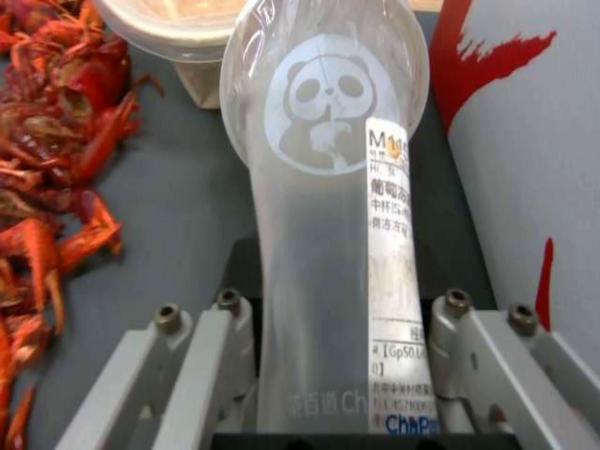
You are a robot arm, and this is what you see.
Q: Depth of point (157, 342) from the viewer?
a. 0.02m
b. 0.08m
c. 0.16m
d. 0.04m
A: b. 0.08m
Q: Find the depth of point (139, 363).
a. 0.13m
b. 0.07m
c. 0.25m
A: b. 0.07m
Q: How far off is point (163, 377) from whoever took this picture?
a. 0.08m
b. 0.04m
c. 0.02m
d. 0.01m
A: a. 0.08m
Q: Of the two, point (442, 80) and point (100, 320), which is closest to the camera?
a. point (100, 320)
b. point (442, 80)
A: a. point (100, 320)
